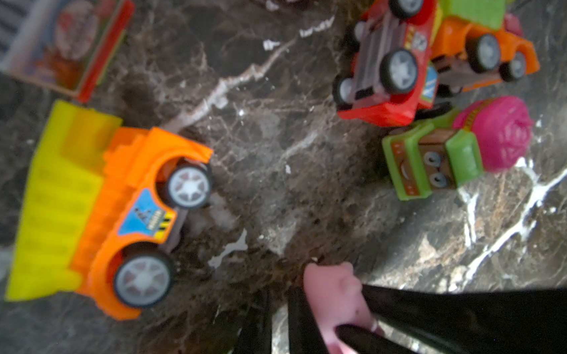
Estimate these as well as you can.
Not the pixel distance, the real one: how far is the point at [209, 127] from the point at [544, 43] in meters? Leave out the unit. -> 0.208
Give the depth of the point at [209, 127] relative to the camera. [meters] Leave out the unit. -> 0.081
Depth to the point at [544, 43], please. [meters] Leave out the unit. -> 0.139
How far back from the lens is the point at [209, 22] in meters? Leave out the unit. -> 0.076
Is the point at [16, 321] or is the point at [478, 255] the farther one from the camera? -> point at [478, 255]
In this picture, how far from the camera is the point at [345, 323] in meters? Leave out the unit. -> 0.082
